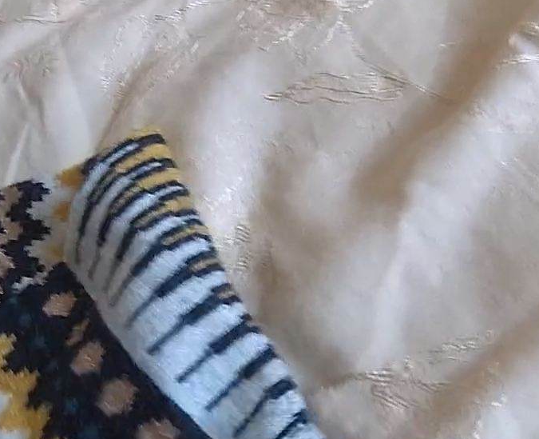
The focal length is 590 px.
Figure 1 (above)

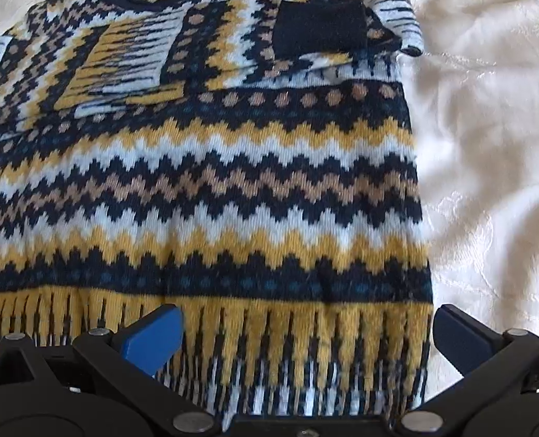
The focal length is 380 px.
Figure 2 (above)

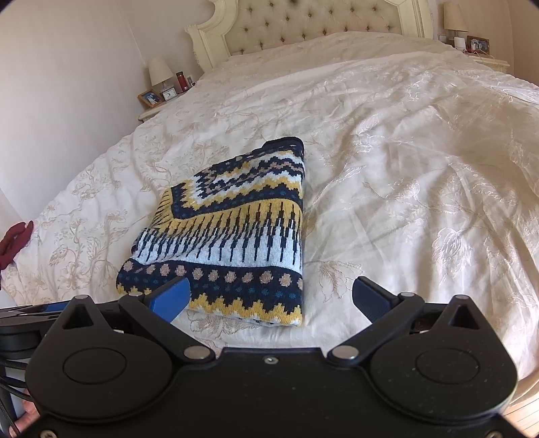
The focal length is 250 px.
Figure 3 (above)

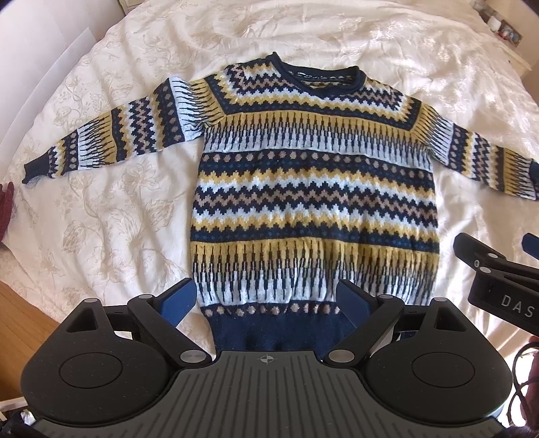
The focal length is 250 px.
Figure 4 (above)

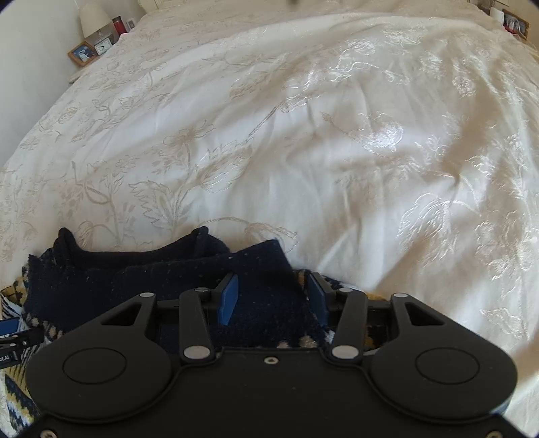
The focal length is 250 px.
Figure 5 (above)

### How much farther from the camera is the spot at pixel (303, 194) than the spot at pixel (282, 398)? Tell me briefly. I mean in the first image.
Roughly 5.4 centimetres.

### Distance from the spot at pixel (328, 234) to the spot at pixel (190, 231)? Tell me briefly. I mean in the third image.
Just about 15.6 centimetres.

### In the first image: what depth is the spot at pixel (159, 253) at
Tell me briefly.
Estimated at 17.8 centimetres.

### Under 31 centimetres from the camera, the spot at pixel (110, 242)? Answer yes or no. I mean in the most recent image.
yes

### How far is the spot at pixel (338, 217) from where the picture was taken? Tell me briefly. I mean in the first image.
19.1 centimetres, roughly.

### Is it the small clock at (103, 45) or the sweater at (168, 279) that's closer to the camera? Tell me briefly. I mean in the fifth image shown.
Should be the sweater.

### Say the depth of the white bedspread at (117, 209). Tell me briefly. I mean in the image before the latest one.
Roughly 34.6 centimetres.

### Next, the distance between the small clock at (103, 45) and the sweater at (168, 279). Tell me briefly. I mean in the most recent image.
147.4 centimetres or so.

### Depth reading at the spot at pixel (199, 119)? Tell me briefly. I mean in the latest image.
It's about 25.9 centimetres away.

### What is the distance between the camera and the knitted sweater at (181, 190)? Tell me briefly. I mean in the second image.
Depth: 21.3 centimetres.

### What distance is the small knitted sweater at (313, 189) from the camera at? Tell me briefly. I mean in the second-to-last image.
It's about 34.6 centimetres away.

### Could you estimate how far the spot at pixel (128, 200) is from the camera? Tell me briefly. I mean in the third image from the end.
The camera is 47.5 centimetres from the spot at pixel (128, 200).

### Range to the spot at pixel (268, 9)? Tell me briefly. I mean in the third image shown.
Depth: 121.9 centimetres.

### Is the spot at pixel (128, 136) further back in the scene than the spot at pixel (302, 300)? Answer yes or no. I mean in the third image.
yes

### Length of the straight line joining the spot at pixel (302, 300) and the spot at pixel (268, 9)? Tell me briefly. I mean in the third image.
Best guess: 174.7 centimetres.

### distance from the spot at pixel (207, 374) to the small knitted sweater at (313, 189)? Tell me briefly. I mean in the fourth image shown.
It's about 31.5 centimetres.

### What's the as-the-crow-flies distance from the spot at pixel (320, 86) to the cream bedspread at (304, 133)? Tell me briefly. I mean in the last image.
Straight line: 8.0 centimetres.

